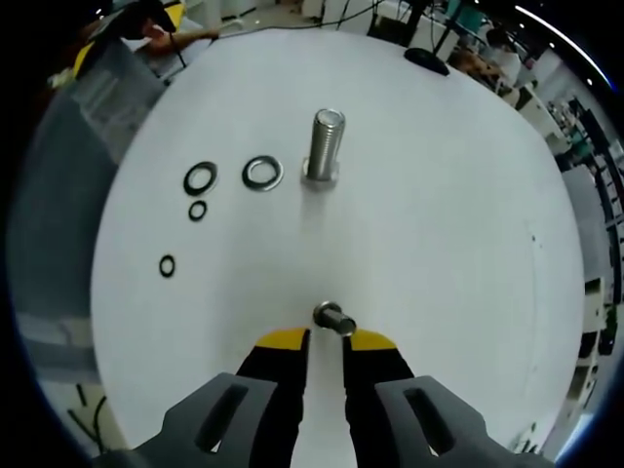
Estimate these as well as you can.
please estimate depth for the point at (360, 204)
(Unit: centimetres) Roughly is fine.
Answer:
16
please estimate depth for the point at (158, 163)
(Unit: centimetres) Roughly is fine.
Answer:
16
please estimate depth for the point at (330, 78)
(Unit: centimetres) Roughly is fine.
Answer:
21
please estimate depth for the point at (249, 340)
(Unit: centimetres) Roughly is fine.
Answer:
13
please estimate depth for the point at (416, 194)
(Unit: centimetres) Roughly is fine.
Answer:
17
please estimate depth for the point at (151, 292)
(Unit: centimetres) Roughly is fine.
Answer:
13
